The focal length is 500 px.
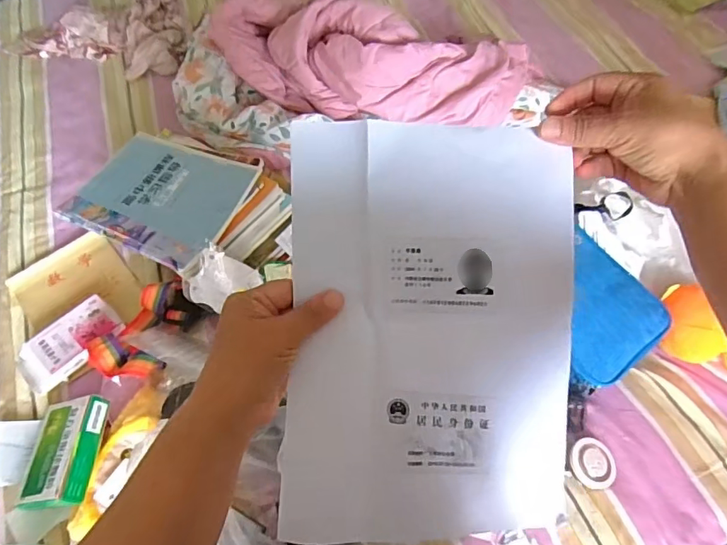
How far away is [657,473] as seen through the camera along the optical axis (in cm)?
78.3

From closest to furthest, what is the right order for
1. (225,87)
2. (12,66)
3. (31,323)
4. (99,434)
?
1. (99,434)
2. (31,323)
3. (225,87)
4. (12,66)

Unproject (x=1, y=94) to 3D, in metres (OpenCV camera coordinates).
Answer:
(-0.899, -0.443, 1.220)

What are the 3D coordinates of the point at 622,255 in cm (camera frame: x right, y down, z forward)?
(45.5, -3.0, 88.5)

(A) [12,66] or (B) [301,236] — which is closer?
(B) [301,236]

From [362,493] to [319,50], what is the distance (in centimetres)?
99.3

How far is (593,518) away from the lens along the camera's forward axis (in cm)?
73.7

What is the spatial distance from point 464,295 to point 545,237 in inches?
2.80

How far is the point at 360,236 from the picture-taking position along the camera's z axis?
1.196ft

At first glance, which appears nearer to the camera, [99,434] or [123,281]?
[99,434]

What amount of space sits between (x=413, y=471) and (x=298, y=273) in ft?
0.529

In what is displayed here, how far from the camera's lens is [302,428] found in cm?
34.9

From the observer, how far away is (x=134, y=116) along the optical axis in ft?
3.836

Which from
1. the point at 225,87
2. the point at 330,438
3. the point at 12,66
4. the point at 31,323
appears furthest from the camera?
the point at 12,66

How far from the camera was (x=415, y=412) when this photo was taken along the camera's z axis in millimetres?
349

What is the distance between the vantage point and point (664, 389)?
0.845m

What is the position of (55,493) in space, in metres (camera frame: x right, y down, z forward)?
(-0.432, 0.310, 0.695)

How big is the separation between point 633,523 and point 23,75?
1616 mm

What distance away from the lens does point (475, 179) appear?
36.4cm

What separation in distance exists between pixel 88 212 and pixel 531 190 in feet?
2.483

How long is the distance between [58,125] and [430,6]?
1029 millimetres

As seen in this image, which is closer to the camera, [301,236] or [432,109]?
[301,236]

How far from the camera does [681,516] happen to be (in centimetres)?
75.9
